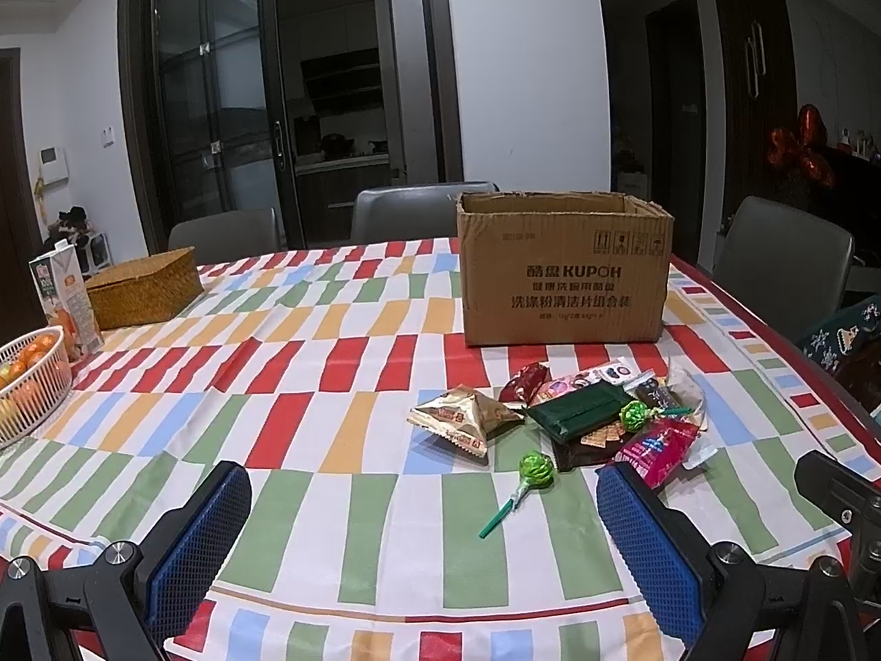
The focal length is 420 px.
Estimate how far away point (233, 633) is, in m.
0.187
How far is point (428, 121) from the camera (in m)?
1.523
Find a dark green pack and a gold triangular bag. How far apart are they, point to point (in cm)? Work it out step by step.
Dark green pack: at (579, 412), depth ~ 31.3 cm
Gold triangular bag: at (464, 417), depth ~ 31.4 cm
Offset across the image ~ 9.3 cm
Depth offset = 31.4 - 31.3 = 0.1 cm
Total distance = sqrt(offset across the image**2 + depth offset**2) = sqrt(9.3**2 + 0.1**2) = 9.3 cm
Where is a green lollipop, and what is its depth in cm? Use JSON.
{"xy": [530, 476], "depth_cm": 27.7}
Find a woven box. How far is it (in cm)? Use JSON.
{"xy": [145, 286], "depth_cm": 60.8}
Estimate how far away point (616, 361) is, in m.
0.414
